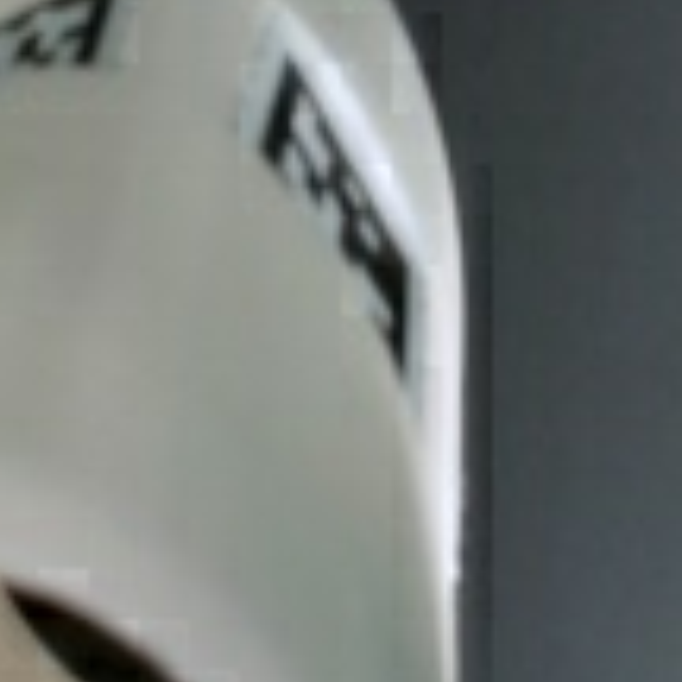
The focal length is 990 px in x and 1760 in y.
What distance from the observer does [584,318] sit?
162mm

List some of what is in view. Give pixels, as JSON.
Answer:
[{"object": "shade", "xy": [173, 306]}]

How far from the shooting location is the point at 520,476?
167 millimetres

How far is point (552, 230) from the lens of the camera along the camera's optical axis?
0.524 ft

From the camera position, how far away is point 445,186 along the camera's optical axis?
4.35 inches

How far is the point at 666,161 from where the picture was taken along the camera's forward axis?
0.158m

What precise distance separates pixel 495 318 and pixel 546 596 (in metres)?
0.030

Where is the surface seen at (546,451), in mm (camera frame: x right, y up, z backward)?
(34, -10, -166)

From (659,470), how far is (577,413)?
1.5 cm

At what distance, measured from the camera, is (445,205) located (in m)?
0.109

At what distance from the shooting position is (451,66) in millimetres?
155

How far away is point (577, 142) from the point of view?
0.516 feet

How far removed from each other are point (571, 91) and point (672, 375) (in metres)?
0.032

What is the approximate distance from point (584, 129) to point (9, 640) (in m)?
0.094

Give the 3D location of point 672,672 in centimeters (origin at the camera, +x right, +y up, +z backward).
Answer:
(5.8, -3.2, -17.4)
